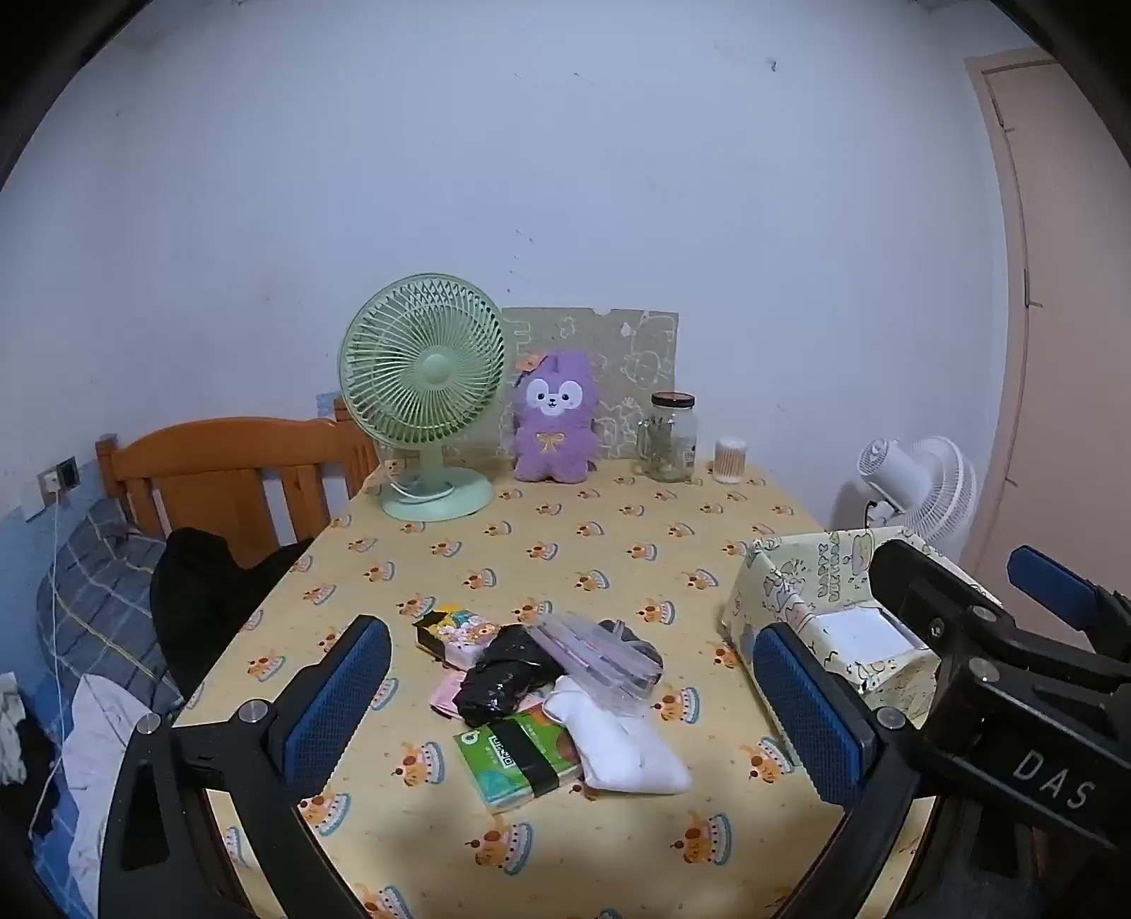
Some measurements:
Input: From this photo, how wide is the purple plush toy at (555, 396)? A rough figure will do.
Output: about 126mm
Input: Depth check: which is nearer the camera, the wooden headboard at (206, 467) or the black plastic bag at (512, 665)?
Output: the black plastic bag
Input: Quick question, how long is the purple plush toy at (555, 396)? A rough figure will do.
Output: about 224mm
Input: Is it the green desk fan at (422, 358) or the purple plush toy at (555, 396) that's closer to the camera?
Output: the green desk fan
